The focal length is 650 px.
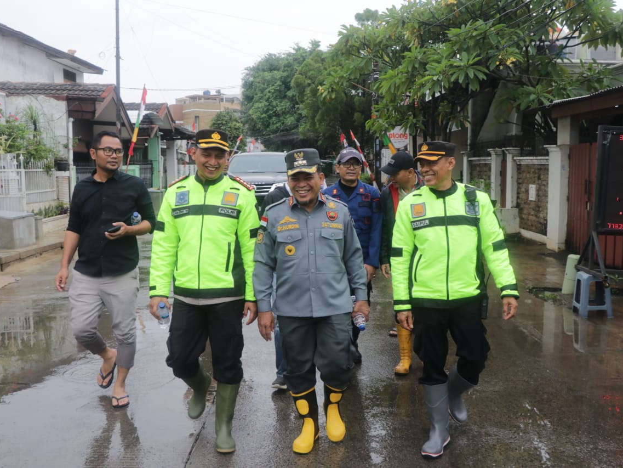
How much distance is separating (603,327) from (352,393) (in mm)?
3382

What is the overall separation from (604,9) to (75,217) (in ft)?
39.8

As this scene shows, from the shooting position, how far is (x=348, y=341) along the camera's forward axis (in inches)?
155

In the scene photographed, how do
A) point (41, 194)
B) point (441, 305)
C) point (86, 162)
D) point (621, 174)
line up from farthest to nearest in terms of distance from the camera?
point (86, 162)
point (41, 194)
point (621, 174)
point (441, 305)

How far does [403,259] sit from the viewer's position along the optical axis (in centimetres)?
398

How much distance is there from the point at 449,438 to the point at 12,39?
26389mm

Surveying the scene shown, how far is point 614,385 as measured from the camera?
16.5 ft

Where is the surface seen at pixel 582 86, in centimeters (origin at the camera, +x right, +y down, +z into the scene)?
(563, -306, 1331)

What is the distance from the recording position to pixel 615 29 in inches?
508

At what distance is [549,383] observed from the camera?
5.09 m

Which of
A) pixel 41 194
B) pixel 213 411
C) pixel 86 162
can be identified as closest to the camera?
pixel 213 411

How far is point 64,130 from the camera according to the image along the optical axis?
19553mm

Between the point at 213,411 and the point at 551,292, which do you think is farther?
the point at 551,292

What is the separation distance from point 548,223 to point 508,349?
24.1 ft

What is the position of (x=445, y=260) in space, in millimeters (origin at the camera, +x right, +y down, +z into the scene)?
(791, 156, 3815)

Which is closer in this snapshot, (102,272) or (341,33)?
(102,272)

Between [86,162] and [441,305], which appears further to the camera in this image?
[86,162]

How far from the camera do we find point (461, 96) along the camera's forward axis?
1719cm

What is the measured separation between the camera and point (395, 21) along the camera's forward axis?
15340 mm

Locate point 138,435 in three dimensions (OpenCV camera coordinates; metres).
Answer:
(-1.11, 1.30, 4.19)

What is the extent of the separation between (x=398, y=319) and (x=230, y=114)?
5368cm

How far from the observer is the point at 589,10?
12.9 m

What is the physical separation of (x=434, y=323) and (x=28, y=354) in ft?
13.1
